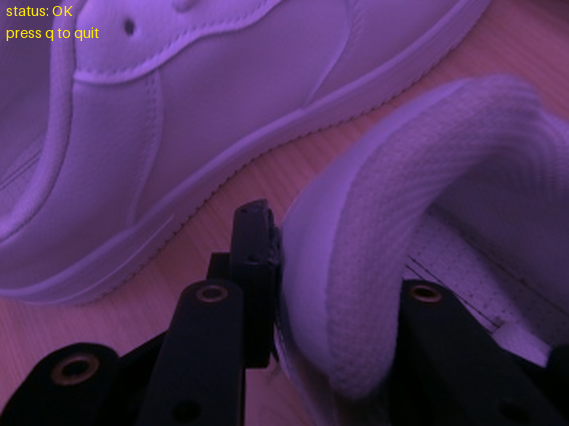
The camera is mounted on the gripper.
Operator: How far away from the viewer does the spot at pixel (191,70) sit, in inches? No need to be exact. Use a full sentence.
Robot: Relative to the camera, the spot at pixel (191,70) sits at a depth of 4 inches.
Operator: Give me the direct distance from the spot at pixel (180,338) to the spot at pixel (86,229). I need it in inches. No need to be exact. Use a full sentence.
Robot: Between the spot at pixel (180,338) and the spot at pixel (86,229), the distance is 3 inches.
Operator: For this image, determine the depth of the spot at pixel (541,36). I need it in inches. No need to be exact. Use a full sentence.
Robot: The picture puts the spot at pixel (541,36) at a depth of 7 inches.
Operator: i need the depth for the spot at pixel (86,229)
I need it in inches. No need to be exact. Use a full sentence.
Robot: In camera coordinates, the spot at pixel (86,229) has a depth of 5 inches.
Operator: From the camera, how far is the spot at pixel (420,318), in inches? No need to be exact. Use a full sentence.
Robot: From the lens, the spot at pixel (420,318) is about 3 inches away.
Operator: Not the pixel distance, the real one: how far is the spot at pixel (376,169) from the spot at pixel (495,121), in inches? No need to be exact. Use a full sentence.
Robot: Between the spot at pixel (376,169) and the spot at pixel (495,121), the distance is 1 inch.
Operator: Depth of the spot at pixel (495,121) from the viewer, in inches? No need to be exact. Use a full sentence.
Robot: By my estimate, the spot at pixel (495,121) is 3 inches from the camera.
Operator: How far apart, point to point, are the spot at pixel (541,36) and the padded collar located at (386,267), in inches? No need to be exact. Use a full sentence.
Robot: A string stretched from the spot at pixel (541,36) to the padded collar located at (386,267) would measure 7 inches.
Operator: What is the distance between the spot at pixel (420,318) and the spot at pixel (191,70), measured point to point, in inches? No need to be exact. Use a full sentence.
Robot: Between the spot at pixel (420,318) and the spot at pixel (191,70), the distance is 3 inches.
